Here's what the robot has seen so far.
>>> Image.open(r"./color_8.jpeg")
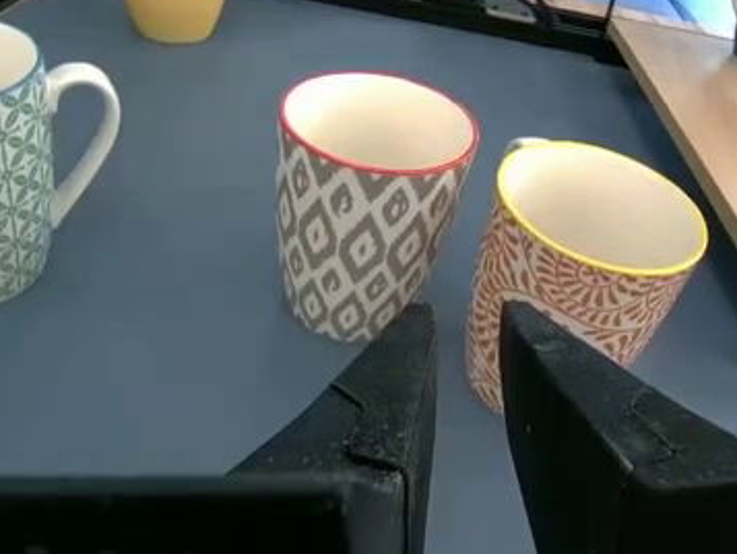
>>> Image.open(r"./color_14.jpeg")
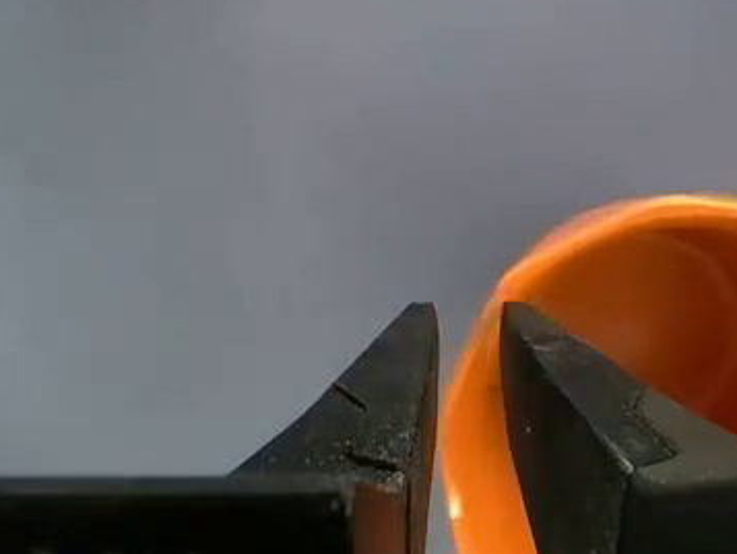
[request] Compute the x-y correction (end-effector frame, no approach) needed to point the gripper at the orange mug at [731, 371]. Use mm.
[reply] Translate 69 millimetres to the right and 38 millimetres down.
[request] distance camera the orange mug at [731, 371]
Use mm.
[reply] It's roughly 170 millimetres from the lens.
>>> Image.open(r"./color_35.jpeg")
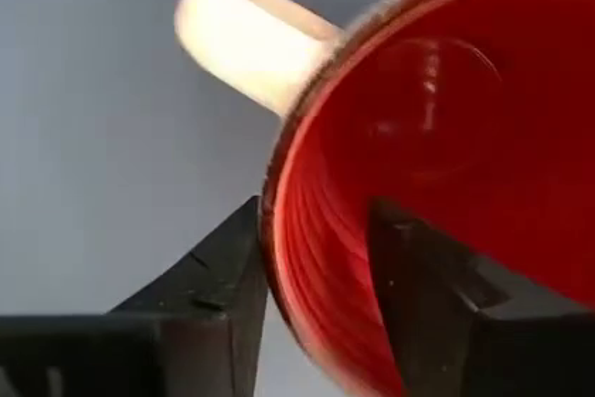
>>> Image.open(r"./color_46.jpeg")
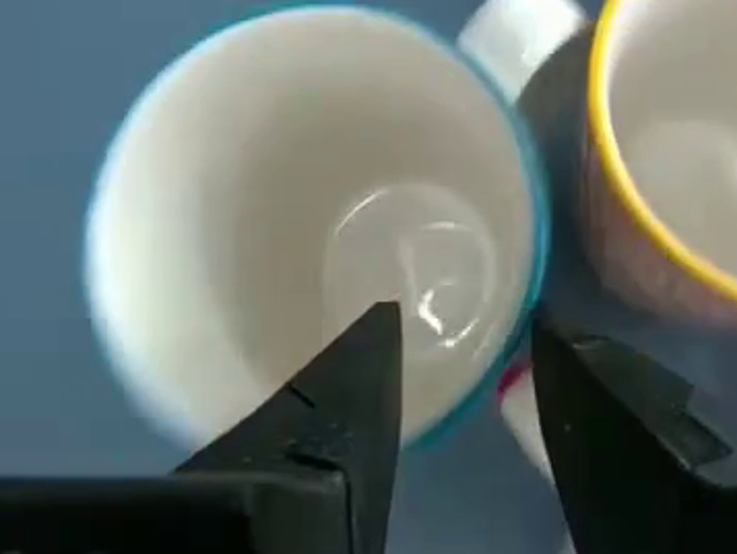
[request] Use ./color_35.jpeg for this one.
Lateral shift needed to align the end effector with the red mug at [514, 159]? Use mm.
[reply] 56 millimetres to the right.
